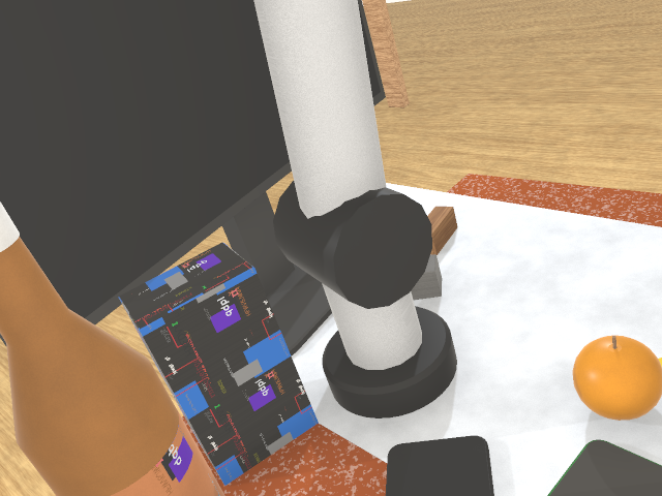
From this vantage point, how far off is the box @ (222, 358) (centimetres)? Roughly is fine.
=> 48
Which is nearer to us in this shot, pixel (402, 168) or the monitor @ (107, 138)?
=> monitor @ (107, 138)
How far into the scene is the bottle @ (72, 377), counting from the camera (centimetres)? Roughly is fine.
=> 31
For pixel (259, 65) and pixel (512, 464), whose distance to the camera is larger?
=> pixel (259, 65)
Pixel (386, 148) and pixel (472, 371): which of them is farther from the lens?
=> pixel (386, 148)
